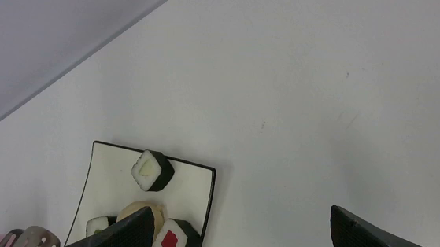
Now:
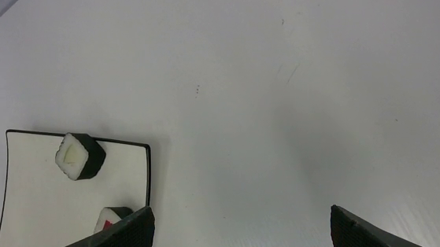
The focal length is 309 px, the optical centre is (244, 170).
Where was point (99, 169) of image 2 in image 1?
[166, 184]
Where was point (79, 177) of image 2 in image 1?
[149, 189]
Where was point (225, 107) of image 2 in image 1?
[286, 143]
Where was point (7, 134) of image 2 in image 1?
[94, 144]
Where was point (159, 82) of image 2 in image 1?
[229, 116]
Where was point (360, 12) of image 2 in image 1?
[421, 72]
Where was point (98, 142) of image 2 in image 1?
[169, 161]
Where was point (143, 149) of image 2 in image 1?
[209, 171]
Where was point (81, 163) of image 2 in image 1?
[154, 177]
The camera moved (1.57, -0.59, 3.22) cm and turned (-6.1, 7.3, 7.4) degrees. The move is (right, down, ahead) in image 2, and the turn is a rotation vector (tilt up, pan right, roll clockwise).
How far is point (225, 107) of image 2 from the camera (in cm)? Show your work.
Same point in image 1: (286, 143)
Lens distortion: small
Corrected for the turn = (286, 143) rotated by (6.1, -7.3, -7.4) degrees = (241, 107)
Parallax in x = 241 − 225 = 16 px
Pixels from centre = 241 − 244 = -3 px
Depth = (focal length × move right − pixels from centre × move ahead) / parallax = (309 × 1.57 − (-3) × 3.22) / 16 = (485.13 − (-9.66)) / 16 = 494.79 / 16 = 30.9 cm
